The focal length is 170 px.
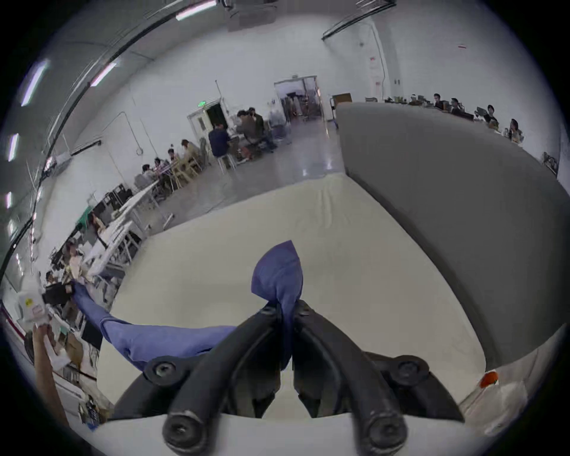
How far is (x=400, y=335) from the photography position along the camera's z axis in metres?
0.37

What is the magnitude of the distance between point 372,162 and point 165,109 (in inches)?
295.77

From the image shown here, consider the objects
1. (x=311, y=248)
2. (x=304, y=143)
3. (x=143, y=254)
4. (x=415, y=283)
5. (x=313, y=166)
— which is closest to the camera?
(x=415, y=283)

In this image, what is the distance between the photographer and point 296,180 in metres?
2.42

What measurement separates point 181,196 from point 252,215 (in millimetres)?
3492

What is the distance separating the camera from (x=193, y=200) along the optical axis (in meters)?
3.05

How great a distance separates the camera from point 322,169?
2505 millimetres

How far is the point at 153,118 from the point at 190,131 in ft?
5.92

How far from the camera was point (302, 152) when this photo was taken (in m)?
3.42

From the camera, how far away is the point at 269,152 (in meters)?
4.09

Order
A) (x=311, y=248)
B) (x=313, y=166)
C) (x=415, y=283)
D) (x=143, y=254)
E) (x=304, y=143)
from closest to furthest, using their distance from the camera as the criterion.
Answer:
(x=415, y=283) < (x=311, y=248) < (x=143, y=254) < (x=313, y=166) < (x=304, y=143)

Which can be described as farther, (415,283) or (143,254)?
(143,254)

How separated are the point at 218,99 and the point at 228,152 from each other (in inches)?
136.52

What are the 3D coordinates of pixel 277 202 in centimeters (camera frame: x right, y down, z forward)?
(-4.9, -17.2, 109.9)

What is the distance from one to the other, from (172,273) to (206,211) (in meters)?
1.79

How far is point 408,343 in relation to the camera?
0.34 meters

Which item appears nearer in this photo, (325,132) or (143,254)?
(143,254)

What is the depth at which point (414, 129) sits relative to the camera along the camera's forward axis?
0.39m

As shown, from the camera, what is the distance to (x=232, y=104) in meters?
4.95

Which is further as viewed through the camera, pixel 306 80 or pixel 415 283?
pixel 306 80

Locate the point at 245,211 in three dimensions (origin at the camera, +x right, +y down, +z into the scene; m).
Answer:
(-0.264, -0.111, 1.121)

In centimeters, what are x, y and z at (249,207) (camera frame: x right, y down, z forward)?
(-24.5, -14.0, 114.4)

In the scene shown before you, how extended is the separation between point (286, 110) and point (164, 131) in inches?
192.96
